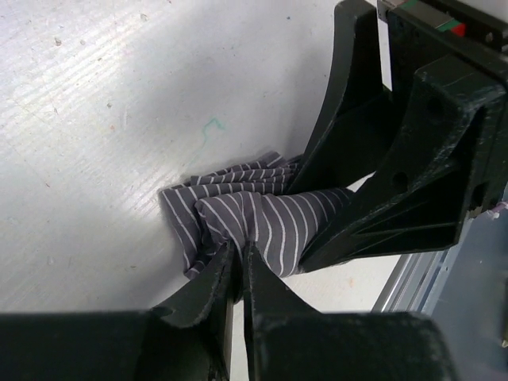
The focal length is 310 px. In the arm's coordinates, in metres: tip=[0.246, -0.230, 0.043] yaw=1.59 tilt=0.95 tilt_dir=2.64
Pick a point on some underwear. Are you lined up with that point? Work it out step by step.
Underwear: pixel (274, 222)
Where the gripper would land if lowered vertically: (219, 236)
Error right in the image ≈ 0.016 m
Error up in the image ≈ 0.010 m
Image right, in the arm's axes = (cos(yaw), sin(yaw)) = (cos(1.59), sin(1.59)) = (-0.019, 1.000)
Image up, in the arm's axes = (-sin(yaw), cos(yaw)) = (-1.000, -0.019)
Move = error right · image right + error up · image up = 0.016 · (-0.019, 1.000) + 0.010 · (-1.000, -0.019) = (-0.010, 0.016) m
New position = tip + move = (0.246, -0.230) + (-0.010, 0.016) = (0.236, -0.214) m
Length of the move = √((-0.010)² + 0.016²) = 0.019 m
Lined up (within 0.02 m)? 0.019 < 0.02, so yes
